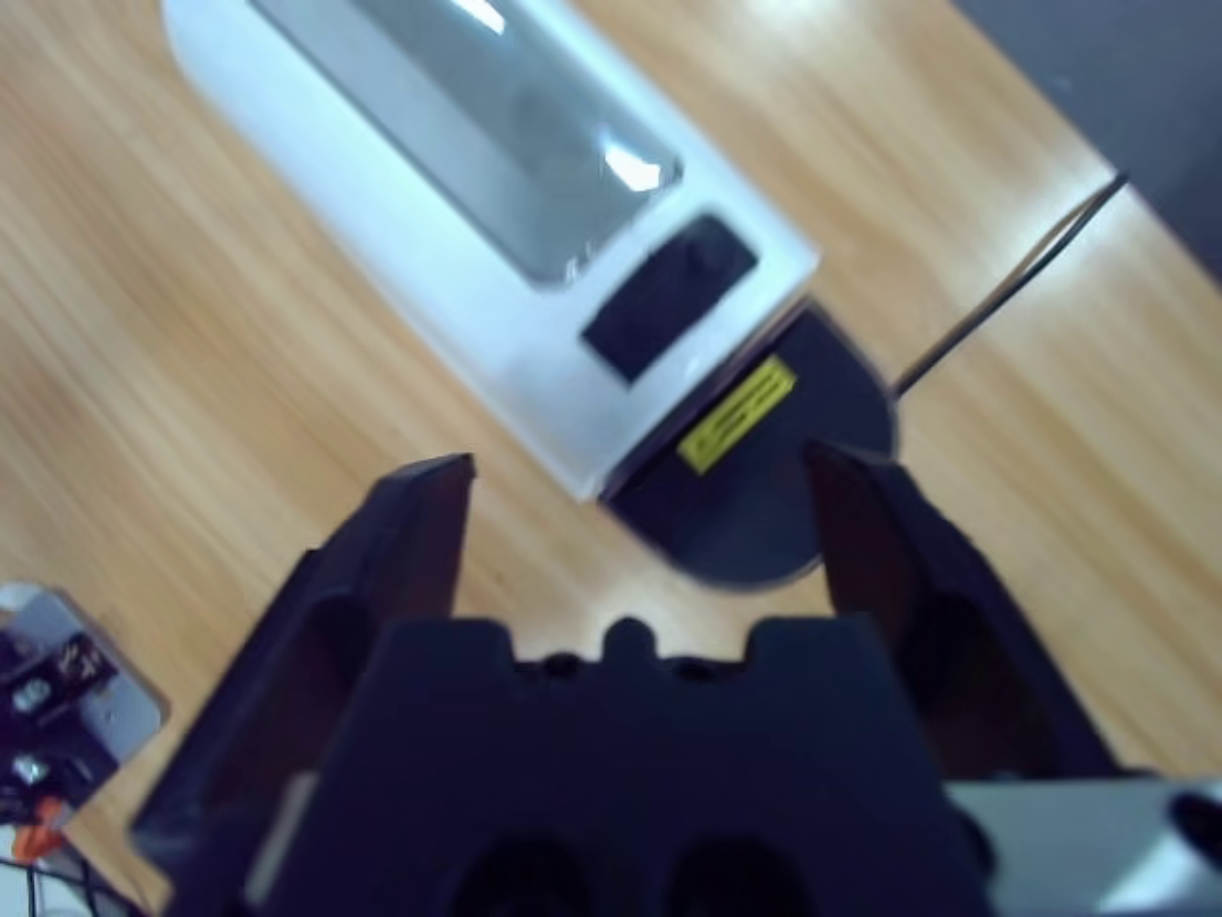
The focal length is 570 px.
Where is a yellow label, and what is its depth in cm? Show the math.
Pixel: (737, 415)
Endpoints: (686, 463), (788, 365)
Size in the image = sqrt((788 - 686)**2 + (463 - 365)**2) = 141 px
True size ~ 4.9 cm
Depth = focal length * true size / size in the image = 570 * 4.9 / 141 = 19.8 cm
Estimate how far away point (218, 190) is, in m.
0.35
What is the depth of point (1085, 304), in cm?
37.5
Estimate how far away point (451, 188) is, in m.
0.14
